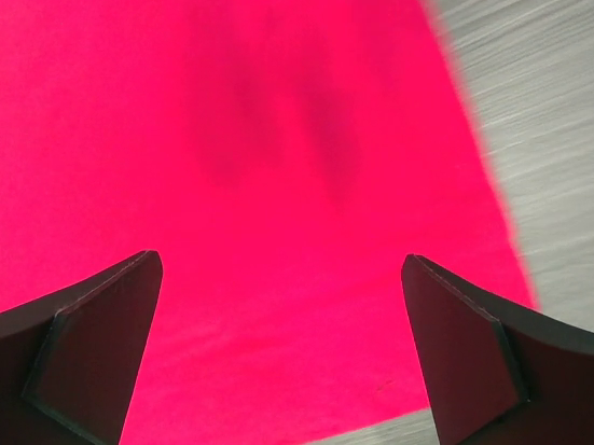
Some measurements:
(1) Who's closer to the camera, the cloth at <263, 148> or point <301, 391>?
Solution: cloth at <263, 148>
(2) Between point <301, 391> and the cloth at <263, 148>, how far is it (cm)?
Solution: 17.9
(3) From where this photo was taken, how far away is point <318, 293> (cm)?
Solution: 28.8
(4) Point <307, 427>: more than 15 cm from the lens or not?
Solution: Yes.
